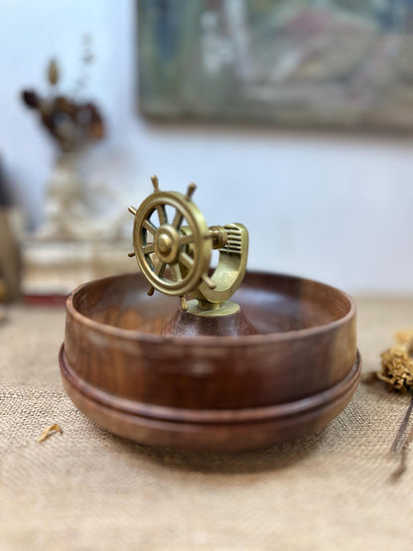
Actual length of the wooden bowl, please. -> about 20.6 centimetres
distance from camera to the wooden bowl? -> about 47.4 centimetres
